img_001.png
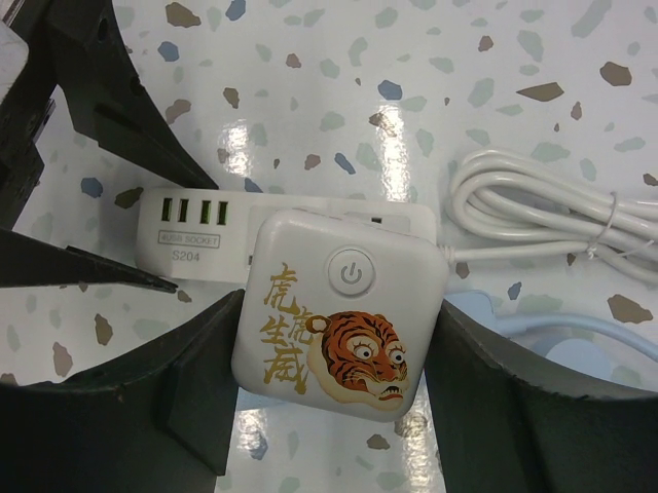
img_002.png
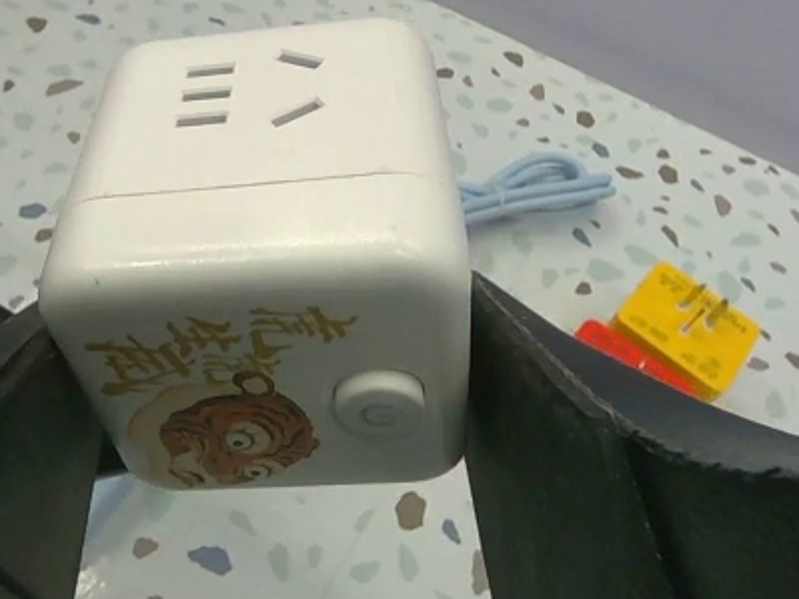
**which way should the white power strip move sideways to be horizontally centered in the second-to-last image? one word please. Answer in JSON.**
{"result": "right"}

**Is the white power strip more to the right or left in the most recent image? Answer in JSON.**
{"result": "left"}

